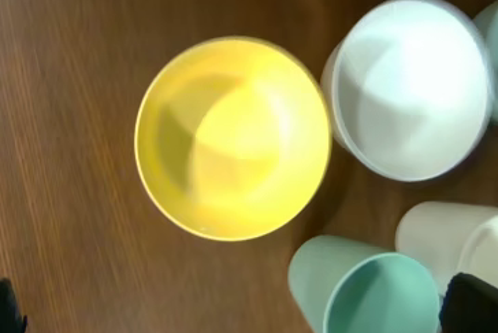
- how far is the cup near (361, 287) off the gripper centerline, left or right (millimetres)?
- Right: 89 mm
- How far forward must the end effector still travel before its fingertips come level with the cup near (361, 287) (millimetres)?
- 168 mm
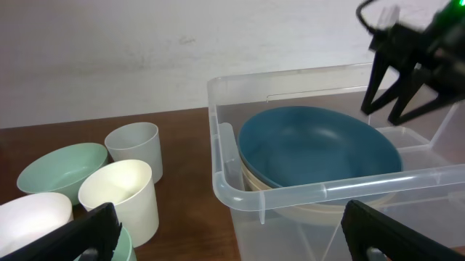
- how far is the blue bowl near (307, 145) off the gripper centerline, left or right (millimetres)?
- Right: 118 mm
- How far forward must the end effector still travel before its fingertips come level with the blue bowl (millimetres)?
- 256 mm
